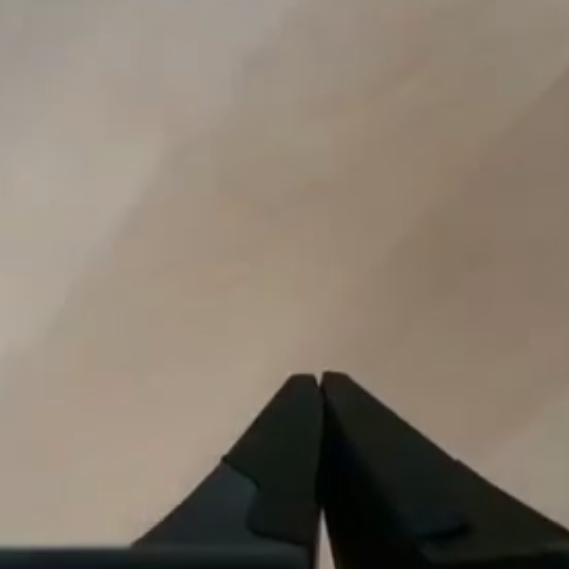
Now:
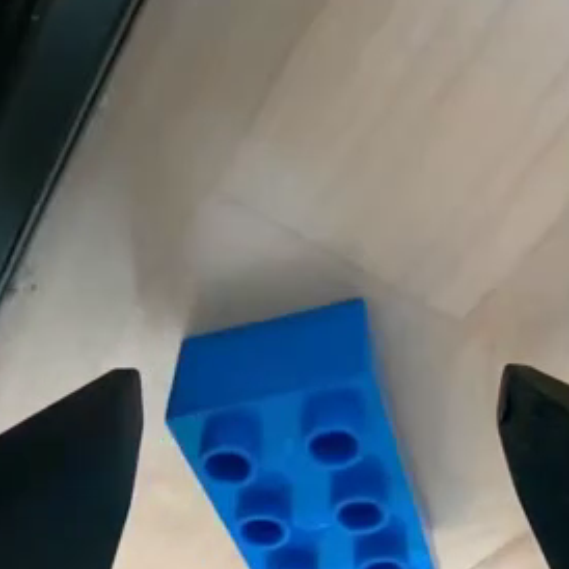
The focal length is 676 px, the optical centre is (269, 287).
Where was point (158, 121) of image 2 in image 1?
out of view
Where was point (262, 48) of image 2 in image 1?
out of view
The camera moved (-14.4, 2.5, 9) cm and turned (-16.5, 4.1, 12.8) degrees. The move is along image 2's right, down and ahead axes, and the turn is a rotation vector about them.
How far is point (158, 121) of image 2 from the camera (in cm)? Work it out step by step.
In image 1: out of view, so can't triangulate
Estimated depth ≈ 8.8 cm
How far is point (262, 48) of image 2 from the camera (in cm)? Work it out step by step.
In image 1: out of view, so can't triangulate
Estimated depth ≈ 8.2 cm
